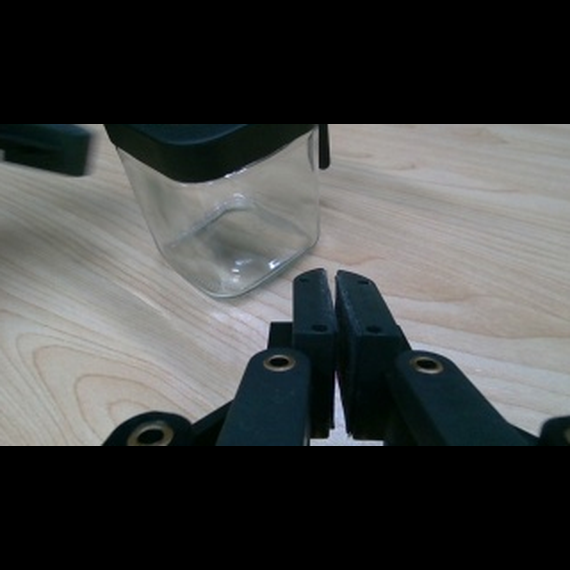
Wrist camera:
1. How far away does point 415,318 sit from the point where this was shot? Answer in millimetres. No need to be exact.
173mm.
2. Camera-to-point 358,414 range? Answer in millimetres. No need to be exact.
79mm.
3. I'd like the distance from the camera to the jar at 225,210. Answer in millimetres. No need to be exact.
159mm.
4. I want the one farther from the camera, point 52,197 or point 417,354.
Point 52,197.
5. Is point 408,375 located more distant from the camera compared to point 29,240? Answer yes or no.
No.
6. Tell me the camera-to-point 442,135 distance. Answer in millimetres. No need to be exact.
287mm.
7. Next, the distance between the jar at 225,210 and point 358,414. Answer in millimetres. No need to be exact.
106mm.
